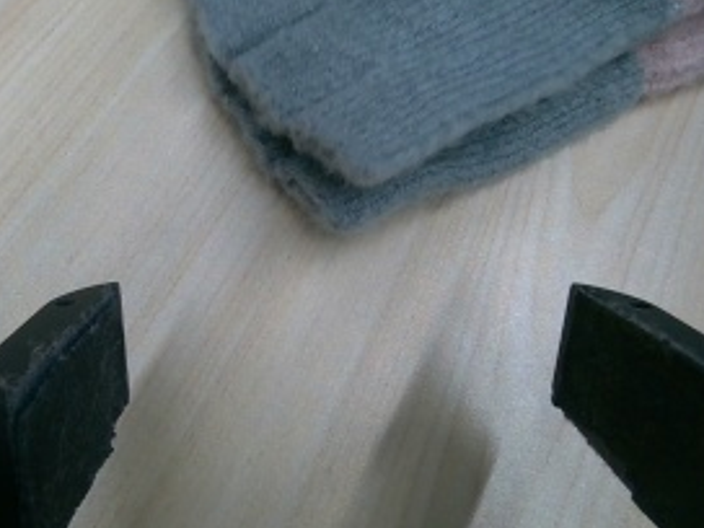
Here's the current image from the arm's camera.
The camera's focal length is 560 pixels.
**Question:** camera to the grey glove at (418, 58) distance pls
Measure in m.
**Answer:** Approx. 0.135 m.

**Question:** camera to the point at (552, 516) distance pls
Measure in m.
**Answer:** Approx. 0.115 m.

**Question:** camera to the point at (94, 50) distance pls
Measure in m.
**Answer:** Approx. 0.137 m.

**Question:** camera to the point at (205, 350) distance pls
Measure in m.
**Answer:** Approx. 0.112 m.

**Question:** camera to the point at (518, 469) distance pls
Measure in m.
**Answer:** Approx. 0.117 m.

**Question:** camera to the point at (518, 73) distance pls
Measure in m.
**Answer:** Approx. 0.139 m.

